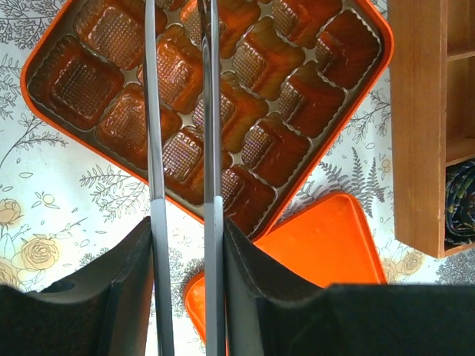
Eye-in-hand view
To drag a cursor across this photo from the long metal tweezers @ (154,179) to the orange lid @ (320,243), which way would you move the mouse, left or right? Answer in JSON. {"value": "right"}
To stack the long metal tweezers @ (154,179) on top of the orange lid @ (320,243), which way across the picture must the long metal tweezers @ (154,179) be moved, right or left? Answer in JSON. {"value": "right"}
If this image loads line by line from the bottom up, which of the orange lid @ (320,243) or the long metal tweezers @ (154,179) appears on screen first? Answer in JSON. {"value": "the orange lid"}
